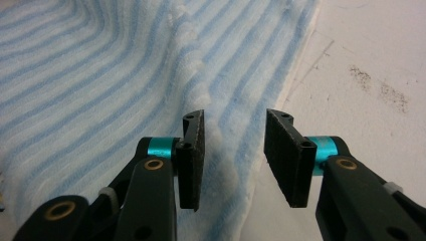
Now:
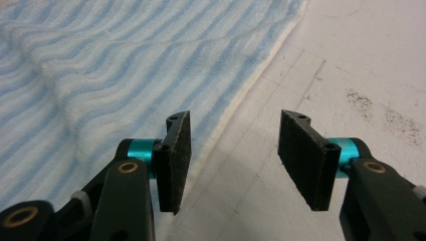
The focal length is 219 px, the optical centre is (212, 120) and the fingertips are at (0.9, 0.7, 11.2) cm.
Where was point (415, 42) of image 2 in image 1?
[413, 35]
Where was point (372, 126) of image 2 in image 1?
[368, 94]
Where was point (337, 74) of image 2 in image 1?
[342, 53]
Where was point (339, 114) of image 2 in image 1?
[341, 83]
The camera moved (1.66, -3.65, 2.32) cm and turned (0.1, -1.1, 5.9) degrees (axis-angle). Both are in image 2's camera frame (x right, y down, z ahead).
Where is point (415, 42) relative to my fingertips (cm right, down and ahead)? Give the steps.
Same point in image 1: (413, 35)
Lens distortion: small
Without the rotation = (413, 35) rotated by (-0.1, 1.1, -5.9) degrees = (411, 13)
Disparity in y = 13 - 42 = -29 px
Pixels from centre = 13 - 120 = -107 px
Depth = (focal length * move down - pixels from centre * move ahead) / disparity = (219 * (-3.65) - (-107) * 2.32) / (-29) = (-799.35 - (-248.24)) / (-29) = -551.11 / (-29) = 19.0 cm
Right of the camera = (x - centre x) * depth / focal length = (415 - 212) * 19.0 / 219 = 17.6 cm
Down from the camera = (y - centre y) * depth / focal length = (42 - 120) * 19.0 / 219 = -6.8 cm
Offset = (right, down, depth) - fingertips = (17.6, -6.8, 19.0) - (0.9, 0.7, 11.2) = (16.7, -7.5, 7.8) cm
Is that point where the fingertips would close? no
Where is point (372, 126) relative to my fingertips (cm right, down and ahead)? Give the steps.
Same point in image 1: (368, 94)
Lens distortion: small
Without the rotation = (368, 94) rotated by (-0.1, 1.1, -5.9) degrees = (371, 78)
Disparity in y = 78 - 126 = -48 px
Pixels from centre = 78 - 120 = -42 px
Depth = (focal length * move down - pixels from centre * move ahead) / disparity = (219 * (-3.65) - (-42) * 2.32) / (-48) = (-799.35 - (-97.44)) / (-48) = -701.91 / (-48) = 14.6 cm
Right of the camera = (x - centre x) * depth / focal length = (372 - 212) * 14.6 / 219 = 10.7 cm
Down from the camera = (y - centre y) * depth / focal length = (126 - 120) * 14.6 / 219 = 0.4 cm
Offset = (right, down, depth) - fingertips = (10.7, 0.4, 14.6) - (0.9, 0.7, 11.2) = (9.8, -0.3, 3.4) cm
Is that point where the fingertips would close? no
